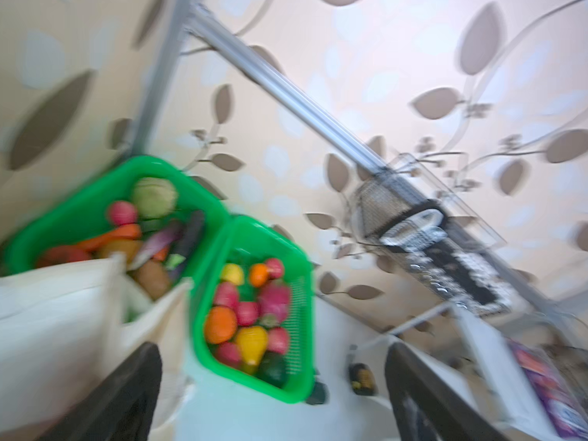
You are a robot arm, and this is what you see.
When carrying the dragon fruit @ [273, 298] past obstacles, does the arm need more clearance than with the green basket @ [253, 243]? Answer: No.
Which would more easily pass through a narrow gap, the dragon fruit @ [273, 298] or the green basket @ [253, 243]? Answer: The dragon fruit.
